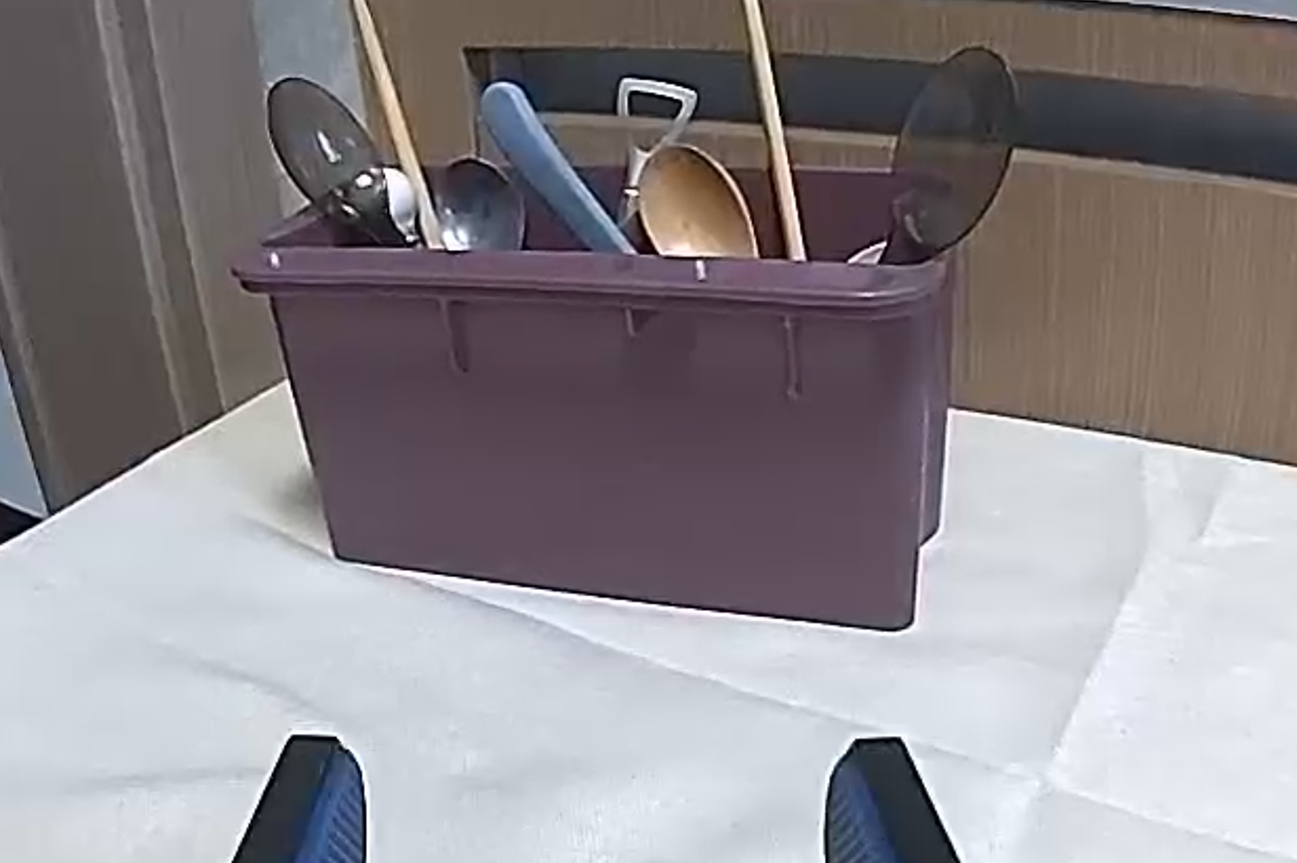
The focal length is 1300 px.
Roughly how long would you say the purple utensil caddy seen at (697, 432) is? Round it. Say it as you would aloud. Eighteen centimetres.
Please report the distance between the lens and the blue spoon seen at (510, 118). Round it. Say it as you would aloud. Thirty-three centimetres.
